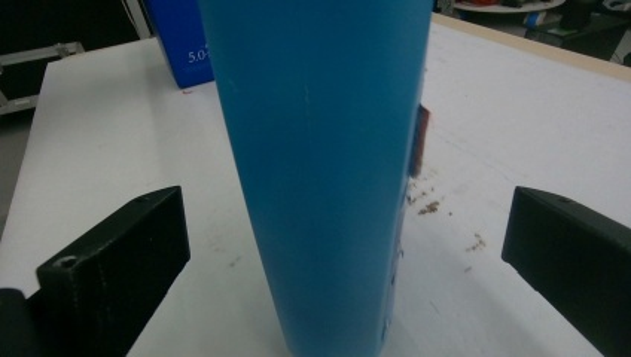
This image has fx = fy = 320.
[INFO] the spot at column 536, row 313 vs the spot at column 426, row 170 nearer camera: the spot at column 536, row 313
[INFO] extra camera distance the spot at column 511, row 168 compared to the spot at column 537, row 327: 7.9 centimeters
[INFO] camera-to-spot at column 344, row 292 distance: 8.8 centimeters
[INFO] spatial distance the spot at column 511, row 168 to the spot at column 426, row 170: 5.7 centimeters
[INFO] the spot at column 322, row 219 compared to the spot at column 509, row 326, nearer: the spot at column 322, row 219
